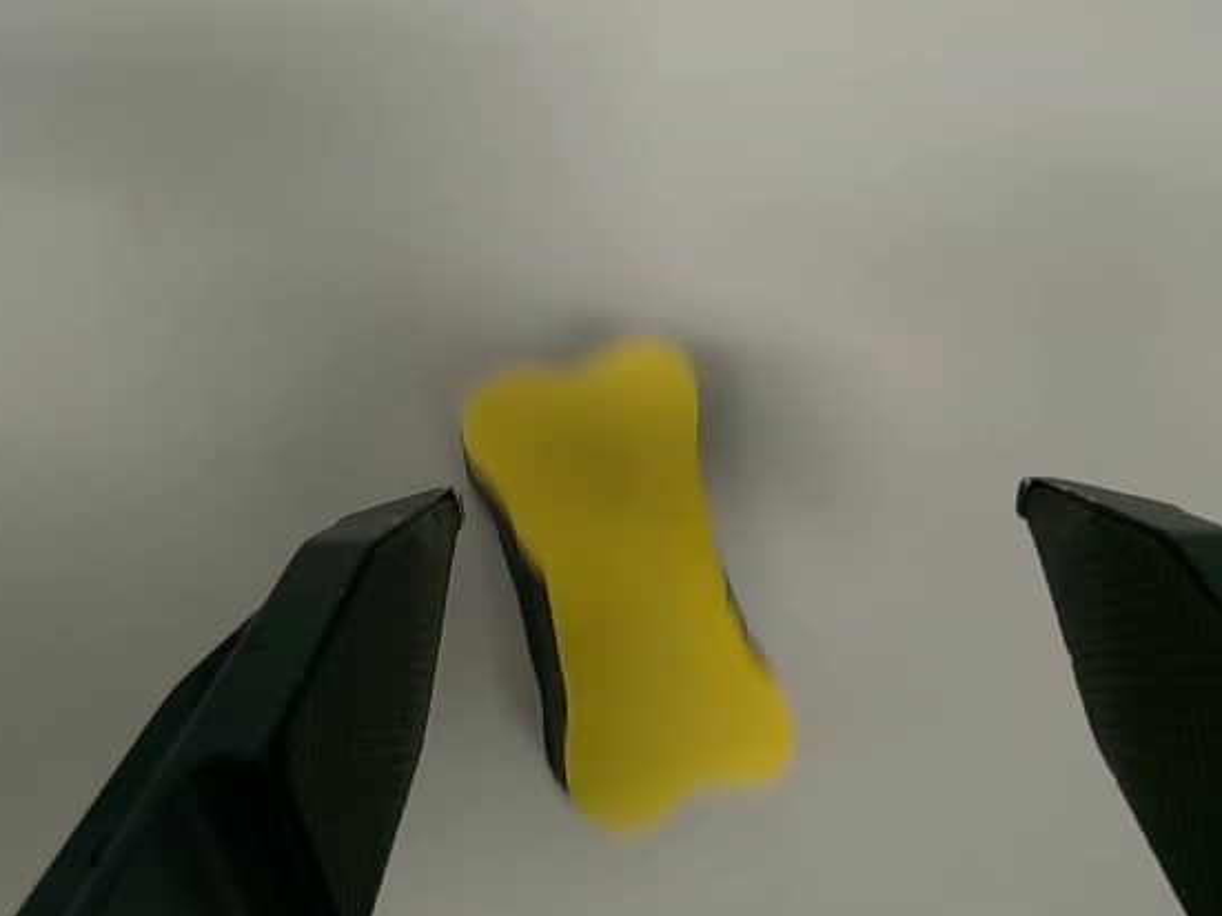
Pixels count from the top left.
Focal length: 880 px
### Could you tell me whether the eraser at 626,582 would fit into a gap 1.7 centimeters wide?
No.

